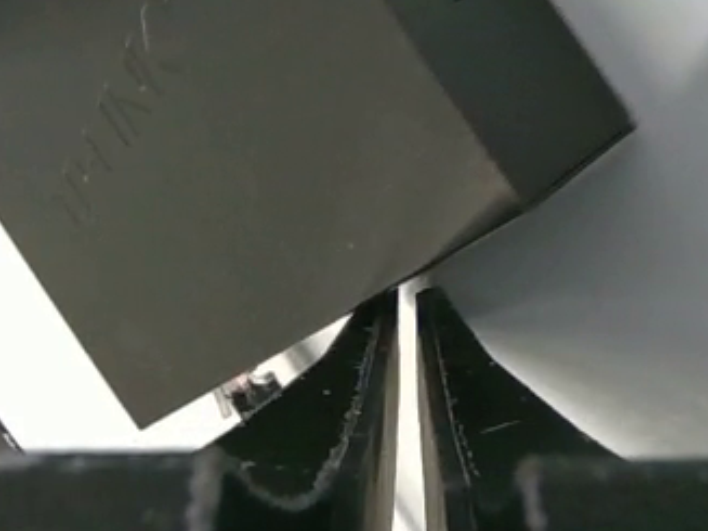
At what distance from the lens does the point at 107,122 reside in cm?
15.6

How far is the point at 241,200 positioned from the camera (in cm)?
13.7

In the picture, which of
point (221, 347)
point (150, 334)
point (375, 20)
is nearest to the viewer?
point (375, 20)

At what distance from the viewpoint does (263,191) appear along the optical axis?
131 millimetres

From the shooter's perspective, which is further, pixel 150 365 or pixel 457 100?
pixel 150 365

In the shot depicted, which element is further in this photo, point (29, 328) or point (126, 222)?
point (29, 328)

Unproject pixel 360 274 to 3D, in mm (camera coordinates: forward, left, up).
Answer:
(123, -1, -1)

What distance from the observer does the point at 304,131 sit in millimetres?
117

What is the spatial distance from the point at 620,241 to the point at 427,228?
1.14 inches

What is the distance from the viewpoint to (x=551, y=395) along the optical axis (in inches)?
5.65

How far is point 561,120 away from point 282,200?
0.047 m

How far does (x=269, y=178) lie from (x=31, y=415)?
33.9 centimetres

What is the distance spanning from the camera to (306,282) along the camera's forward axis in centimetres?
13.5

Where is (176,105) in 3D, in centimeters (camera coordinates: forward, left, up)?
(13.6, 2.8, 2.6)

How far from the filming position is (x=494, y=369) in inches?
4.02

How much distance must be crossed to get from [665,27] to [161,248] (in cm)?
10.4

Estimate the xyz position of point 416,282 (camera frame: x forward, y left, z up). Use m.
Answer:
(0.154, -0.012, -0.003)

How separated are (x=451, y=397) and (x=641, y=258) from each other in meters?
0.039

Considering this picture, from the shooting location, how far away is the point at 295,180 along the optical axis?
0.404 ft

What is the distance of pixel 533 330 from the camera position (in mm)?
138

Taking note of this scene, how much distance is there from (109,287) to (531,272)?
3.98 inches

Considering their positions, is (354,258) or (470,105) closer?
(470,105)

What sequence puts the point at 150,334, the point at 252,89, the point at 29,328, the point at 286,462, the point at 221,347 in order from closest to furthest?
the point at 286,462
the point at 252,89
the point at 221,347
the point at 150,334
the point at 29,328
